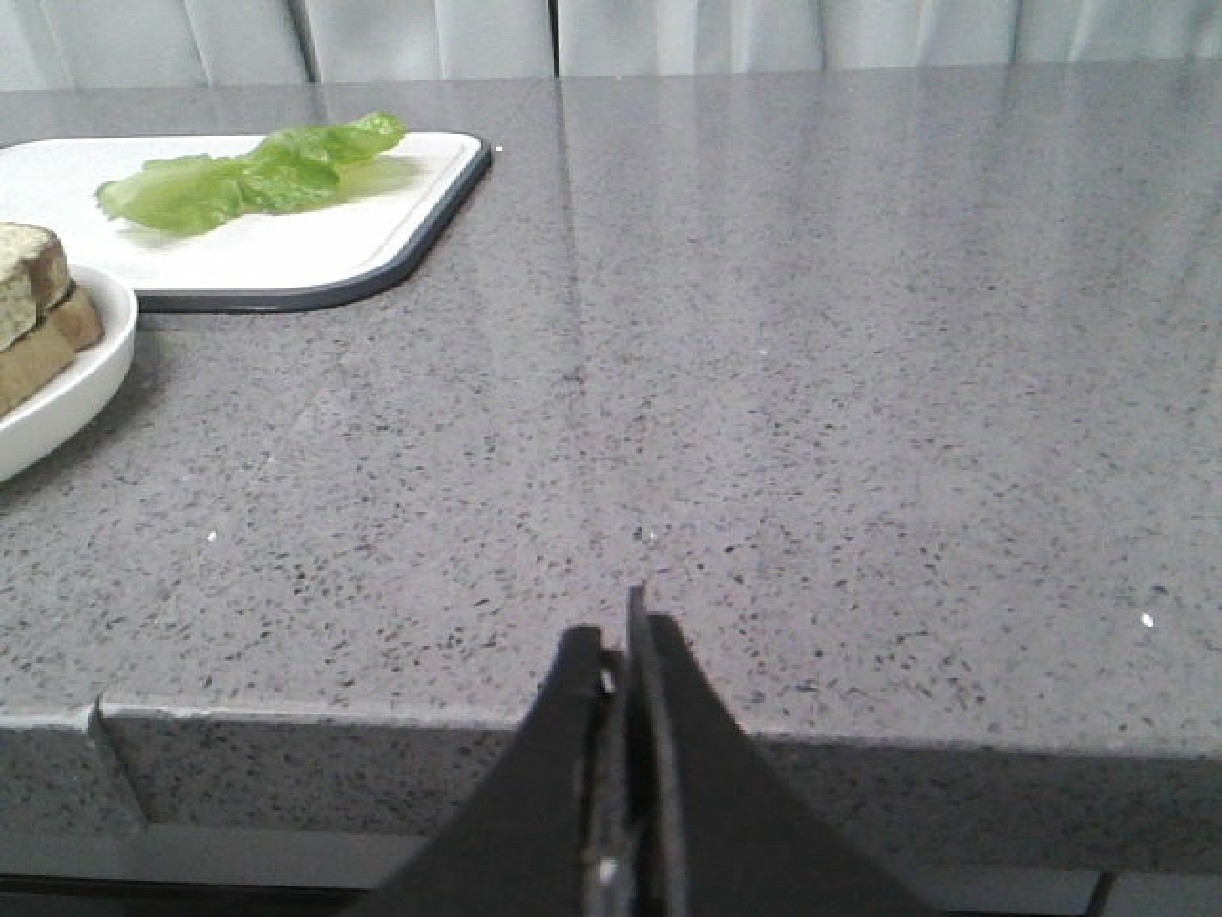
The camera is 15 centimeters above the work surface.
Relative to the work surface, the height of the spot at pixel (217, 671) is 0 centimeters.
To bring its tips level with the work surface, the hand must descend 6 centimeters.
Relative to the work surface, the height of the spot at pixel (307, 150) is 3 centimeters.
